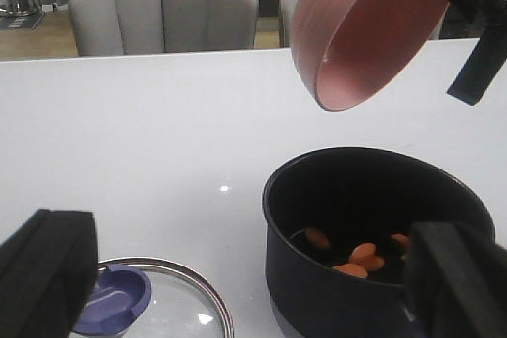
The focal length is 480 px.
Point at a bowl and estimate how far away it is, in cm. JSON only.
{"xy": [357, 194], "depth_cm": 45.7}
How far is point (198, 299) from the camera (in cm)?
39.5
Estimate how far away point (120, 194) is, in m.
0.52
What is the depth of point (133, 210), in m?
0.49
